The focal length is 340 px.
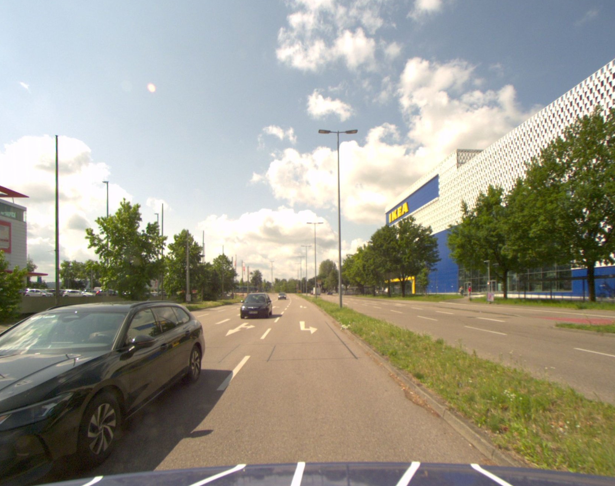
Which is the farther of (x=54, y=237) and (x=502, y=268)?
(x=502, y=268)

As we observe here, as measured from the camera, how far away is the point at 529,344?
10.0 metres

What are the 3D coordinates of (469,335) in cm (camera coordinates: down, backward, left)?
(335, -1188, -579)

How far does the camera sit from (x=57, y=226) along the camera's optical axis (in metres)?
21.0

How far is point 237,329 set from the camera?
1496 cm

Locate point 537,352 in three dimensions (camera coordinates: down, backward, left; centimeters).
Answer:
(288, -866, -604)

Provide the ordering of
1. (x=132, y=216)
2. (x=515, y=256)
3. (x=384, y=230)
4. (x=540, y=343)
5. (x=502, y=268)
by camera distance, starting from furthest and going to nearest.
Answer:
(x=384, y=230) → (x=502, y=268) → (x=515, y=256) → (x=132, y=216) → (x=540, y=343)

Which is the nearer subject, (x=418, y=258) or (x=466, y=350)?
(x=466, y=350)

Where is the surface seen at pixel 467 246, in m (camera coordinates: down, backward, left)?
(0.59, -40.44, -18.73)

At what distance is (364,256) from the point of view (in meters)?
75.5

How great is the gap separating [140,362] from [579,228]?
1414 inches

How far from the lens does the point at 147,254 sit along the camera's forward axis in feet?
109

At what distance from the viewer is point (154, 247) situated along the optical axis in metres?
33.7

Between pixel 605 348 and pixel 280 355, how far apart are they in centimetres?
931

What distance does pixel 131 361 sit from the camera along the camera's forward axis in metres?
3.58

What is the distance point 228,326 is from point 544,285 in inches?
2087

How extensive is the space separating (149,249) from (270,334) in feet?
77.6

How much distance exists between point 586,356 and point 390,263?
2087 inches

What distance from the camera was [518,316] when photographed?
21.8 meters

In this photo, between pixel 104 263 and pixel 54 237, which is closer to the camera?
pixel 54 237

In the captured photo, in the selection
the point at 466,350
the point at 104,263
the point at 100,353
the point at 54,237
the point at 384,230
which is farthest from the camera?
the point at 384,230

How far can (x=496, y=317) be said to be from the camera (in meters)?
21.7

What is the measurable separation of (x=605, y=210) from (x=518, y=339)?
2244 cm
